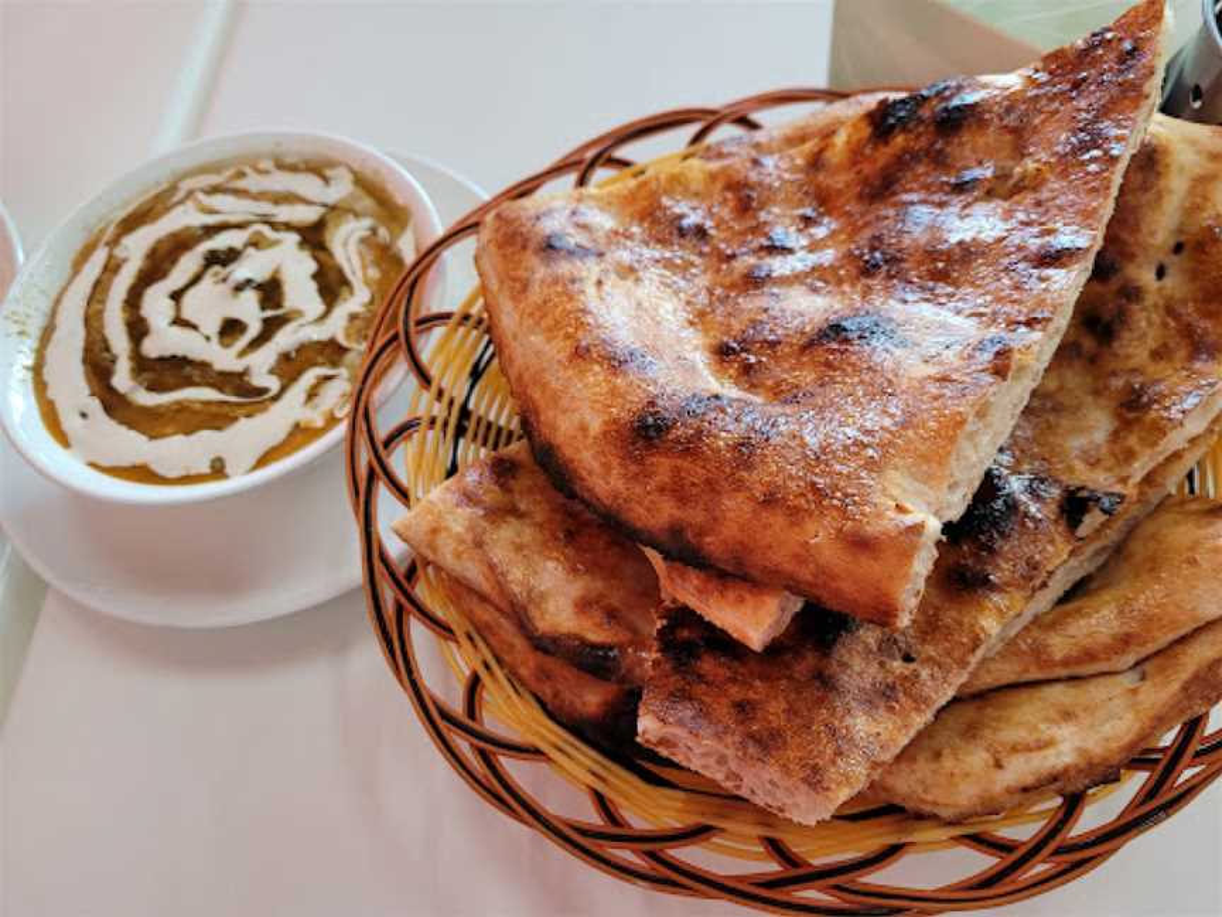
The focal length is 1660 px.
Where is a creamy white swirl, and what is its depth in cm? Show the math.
Location: (221, 313)
Opposite edges: (65, 435), (371, 197)
Apparent size = sqrt((371 - 65)^2 + (435 - 197)^2) = 388 px
Actual size: about 10.0 cm
Depth = focal length * actual size / apparent size = 1660 * 10.0 / 388 = 42.8 cm
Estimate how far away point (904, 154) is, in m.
0.37
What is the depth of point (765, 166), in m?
0.38
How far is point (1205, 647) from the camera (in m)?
0.32
